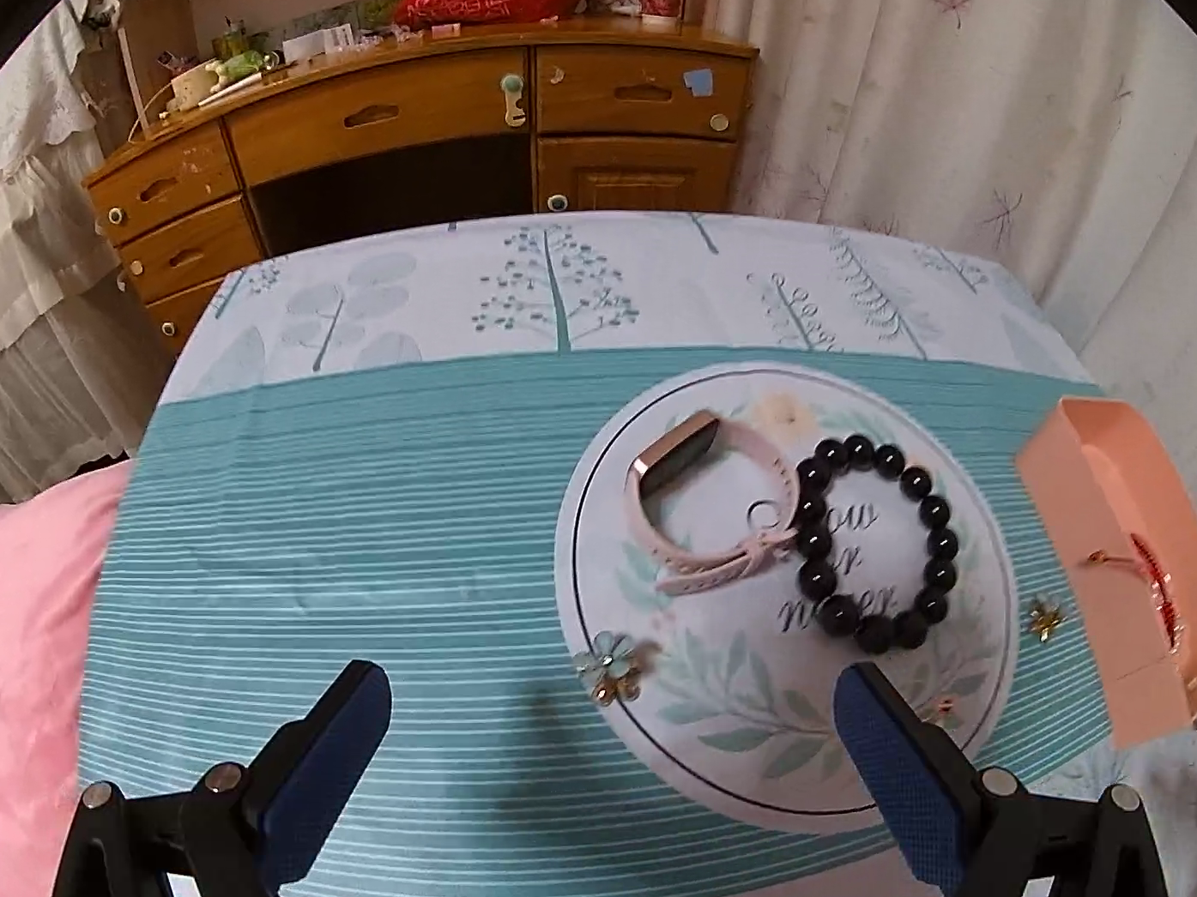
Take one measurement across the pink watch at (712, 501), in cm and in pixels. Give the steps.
Actual size ≈ 5.8 cm
Edges: (677, 426), (747, 575)
Size in pixels = √((747 − 677)² + (575 − 426)²) = 165 px
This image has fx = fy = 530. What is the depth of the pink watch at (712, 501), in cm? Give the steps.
Depth = focal length × actual size / size in pixels = 530 × 5.8 / 165 = 18.6 cm
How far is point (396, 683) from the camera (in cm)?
15.9
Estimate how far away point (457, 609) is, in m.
0.174
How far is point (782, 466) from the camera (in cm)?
19.4
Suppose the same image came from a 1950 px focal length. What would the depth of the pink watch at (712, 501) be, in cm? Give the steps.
Depth = focal length × actual size / size in pixels = 1950 × 5.8 / 165 = 68.5 cm
